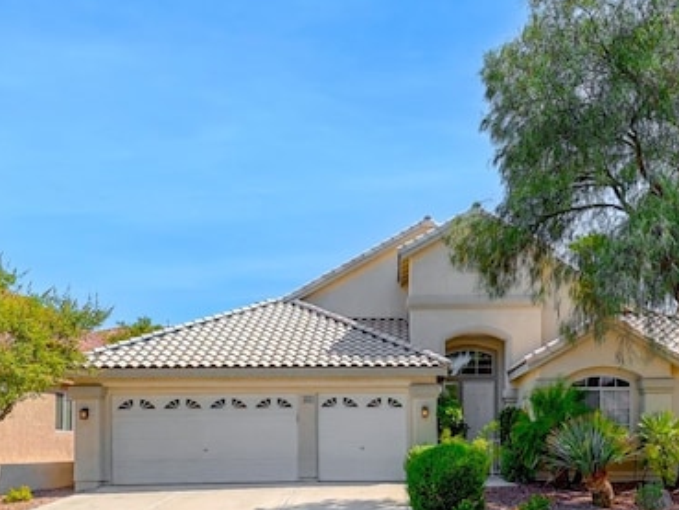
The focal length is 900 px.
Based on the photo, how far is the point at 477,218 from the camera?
16.3 m

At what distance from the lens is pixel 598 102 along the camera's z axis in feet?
46.2

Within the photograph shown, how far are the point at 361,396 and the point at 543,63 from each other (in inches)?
353

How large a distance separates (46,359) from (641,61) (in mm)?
11713

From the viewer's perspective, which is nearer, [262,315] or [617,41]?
[617,41]

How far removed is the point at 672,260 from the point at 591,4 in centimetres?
457

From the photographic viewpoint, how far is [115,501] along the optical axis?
18.0 metres

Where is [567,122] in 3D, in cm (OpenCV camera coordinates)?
(360, -209, 1412)

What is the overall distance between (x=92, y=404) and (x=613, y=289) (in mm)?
12416

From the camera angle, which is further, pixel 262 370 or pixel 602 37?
pixel 262 370

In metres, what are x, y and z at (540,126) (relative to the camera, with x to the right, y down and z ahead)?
(3.17, -2.04, 14.19)

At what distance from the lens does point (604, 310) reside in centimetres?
1428

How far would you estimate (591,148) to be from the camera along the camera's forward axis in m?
14.0

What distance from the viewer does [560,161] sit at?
14.3m

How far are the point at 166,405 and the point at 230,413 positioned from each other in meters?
1.43

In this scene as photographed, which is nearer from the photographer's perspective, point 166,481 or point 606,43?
point 606,43

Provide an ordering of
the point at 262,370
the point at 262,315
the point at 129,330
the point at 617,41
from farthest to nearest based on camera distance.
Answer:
the point at 129,330
the point at 262,315
the point at 262,370
the point at 617,41

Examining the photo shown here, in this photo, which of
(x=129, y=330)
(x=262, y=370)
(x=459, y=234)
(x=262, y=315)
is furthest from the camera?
(x=129, y=330)

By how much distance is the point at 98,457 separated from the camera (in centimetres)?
2034

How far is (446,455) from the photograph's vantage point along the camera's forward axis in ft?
48.3

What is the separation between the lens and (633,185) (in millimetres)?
14411

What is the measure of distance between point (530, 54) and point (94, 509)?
37.3 feet

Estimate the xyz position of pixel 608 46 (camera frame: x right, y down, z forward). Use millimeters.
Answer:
(4244, -3289, 14150)
